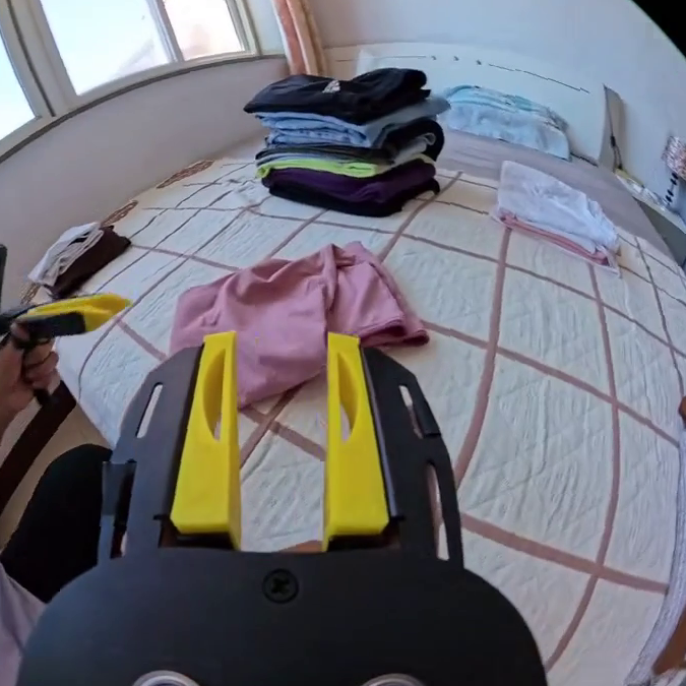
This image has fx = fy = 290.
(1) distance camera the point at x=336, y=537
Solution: 5.7 cm.
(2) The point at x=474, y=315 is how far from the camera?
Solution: 36.0 cm.
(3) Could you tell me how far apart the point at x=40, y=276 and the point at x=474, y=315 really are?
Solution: 93.5 cm.
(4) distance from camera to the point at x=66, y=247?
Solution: 49.0 cm.
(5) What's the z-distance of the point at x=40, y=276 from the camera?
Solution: 44.6 cm.
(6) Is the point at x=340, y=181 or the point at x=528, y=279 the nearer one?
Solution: The point at x=528, y=279.
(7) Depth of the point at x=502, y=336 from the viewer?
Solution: 33.6 cm.
